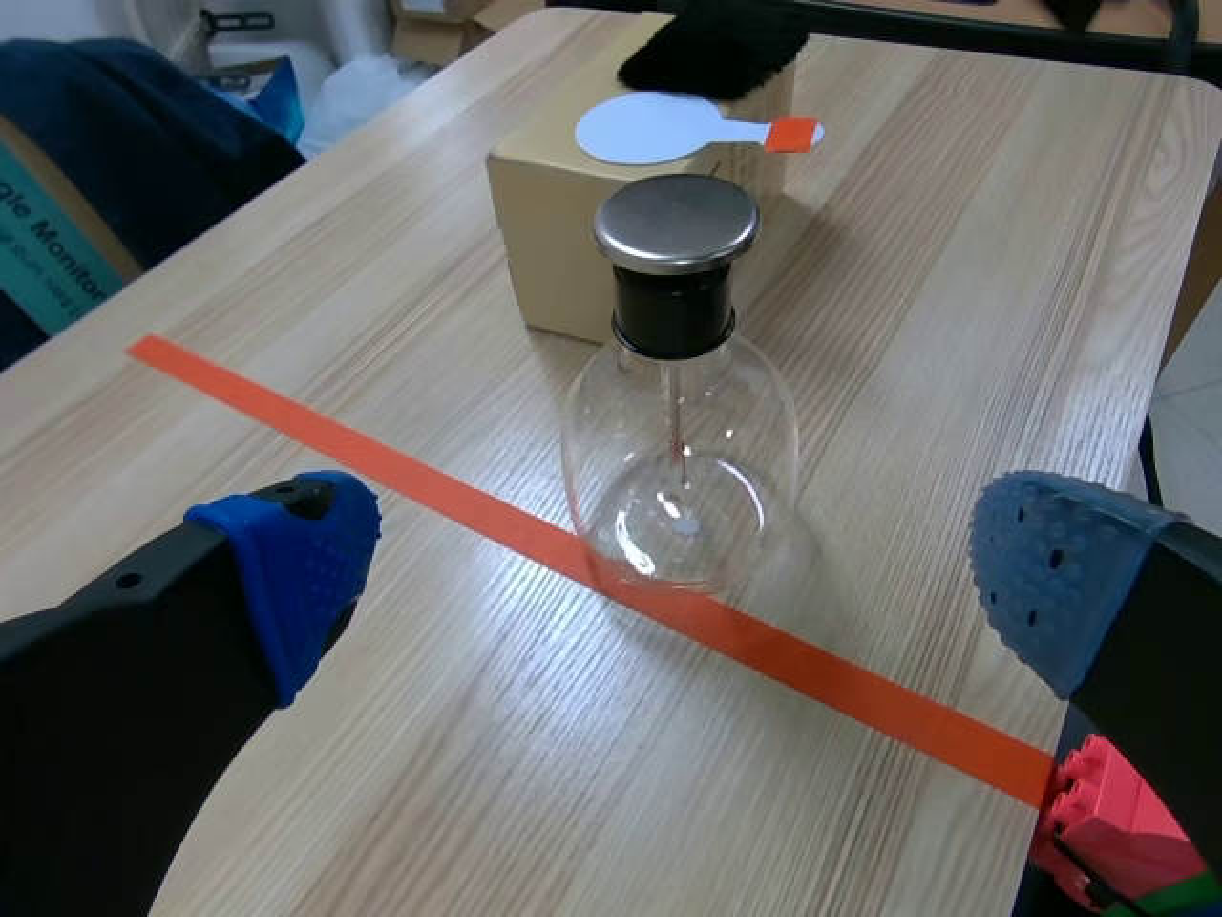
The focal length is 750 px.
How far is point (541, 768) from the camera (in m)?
0.274
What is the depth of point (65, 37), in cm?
154.3
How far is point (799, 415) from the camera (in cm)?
36.3
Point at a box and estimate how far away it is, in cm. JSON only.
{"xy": [548, 190], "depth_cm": 34.9}
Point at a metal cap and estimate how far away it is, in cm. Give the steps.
Location: (669, 224)
Edges: (594, 224), (758, 224)
Apparent size = 758 − 594 = 164 px
Physical size ≈ 4.7 cm
Distance = focal length × physical size ÷ apparent size = 750 × 4.7 ÷ 164 = 21.5 cm
